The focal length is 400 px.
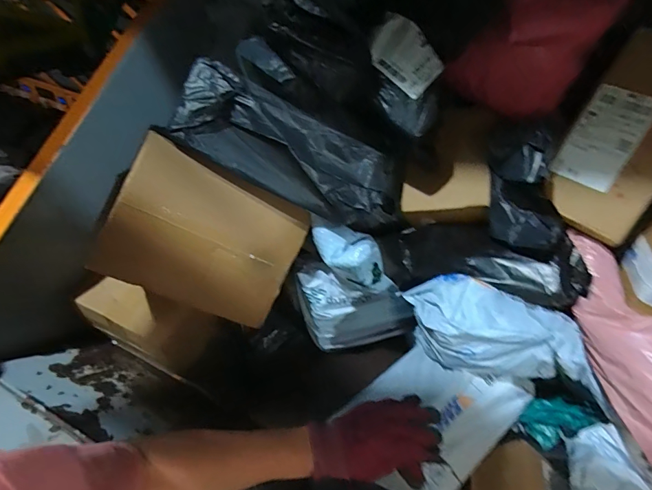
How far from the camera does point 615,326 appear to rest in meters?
0.480

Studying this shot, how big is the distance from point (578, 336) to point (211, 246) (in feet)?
1.621

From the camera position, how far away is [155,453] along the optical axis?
0.394m

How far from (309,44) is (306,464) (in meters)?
0.494

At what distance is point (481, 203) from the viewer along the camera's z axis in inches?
22.70

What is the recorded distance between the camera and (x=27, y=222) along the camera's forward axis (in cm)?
61.4

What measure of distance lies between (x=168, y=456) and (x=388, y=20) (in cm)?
59.5

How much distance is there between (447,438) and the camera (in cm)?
48.4

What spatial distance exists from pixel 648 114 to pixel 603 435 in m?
0.412

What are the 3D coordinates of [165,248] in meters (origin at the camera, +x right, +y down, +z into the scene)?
(-0.220, 0.004, 0.541)

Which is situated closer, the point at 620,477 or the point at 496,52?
the point at 620,477

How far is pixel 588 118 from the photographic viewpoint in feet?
1.742

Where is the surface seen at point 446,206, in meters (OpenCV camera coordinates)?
(0.184, -0.059, 0.605)

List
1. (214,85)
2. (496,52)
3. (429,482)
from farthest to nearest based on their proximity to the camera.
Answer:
1. (496,52)
2. (214,85)
3. (429,482)

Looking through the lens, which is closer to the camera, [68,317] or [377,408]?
[377,408]

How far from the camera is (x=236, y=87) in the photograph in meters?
0.515

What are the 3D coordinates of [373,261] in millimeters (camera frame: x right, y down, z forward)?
(74, 25, 619)

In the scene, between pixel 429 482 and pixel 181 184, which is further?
pixel 181 184

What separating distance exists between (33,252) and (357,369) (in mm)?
586

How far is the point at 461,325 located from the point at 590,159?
0.280 metres

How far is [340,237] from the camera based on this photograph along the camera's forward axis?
584mm

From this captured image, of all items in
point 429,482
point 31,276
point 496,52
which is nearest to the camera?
point 429,482

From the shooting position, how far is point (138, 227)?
0.522m
